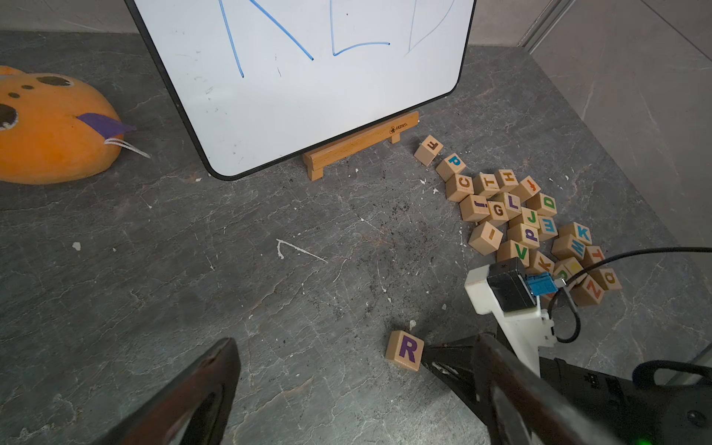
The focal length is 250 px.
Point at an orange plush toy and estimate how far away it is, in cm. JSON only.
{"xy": [63, 130], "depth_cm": 23.0}
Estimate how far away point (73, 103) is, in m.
0.24
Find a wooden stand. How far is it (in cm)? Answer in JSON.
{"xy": [322, 156], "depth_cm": 31.2}
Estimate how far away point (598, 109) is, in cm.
62.5
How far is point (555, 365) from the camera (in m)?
0.21
